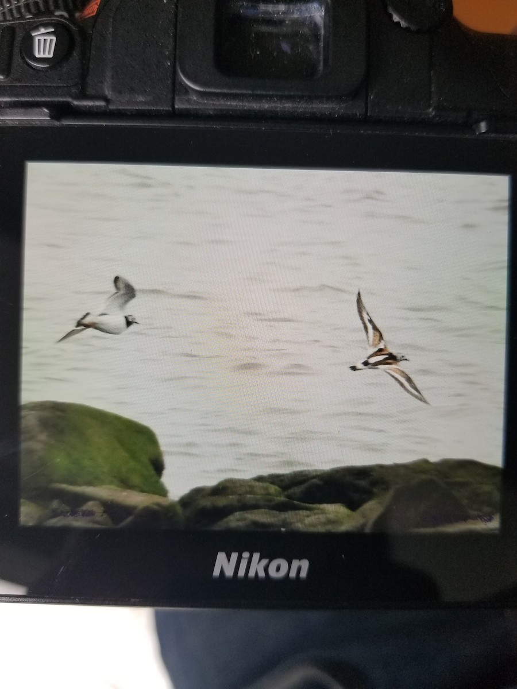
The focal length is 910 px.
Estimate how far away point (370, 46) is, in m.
0.12
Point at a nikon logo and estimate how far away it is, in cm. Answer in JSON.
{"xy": [258, 567], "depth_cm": 11.8}
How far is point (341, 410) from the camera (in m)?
0.12
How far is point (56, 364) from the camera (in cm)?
11.7
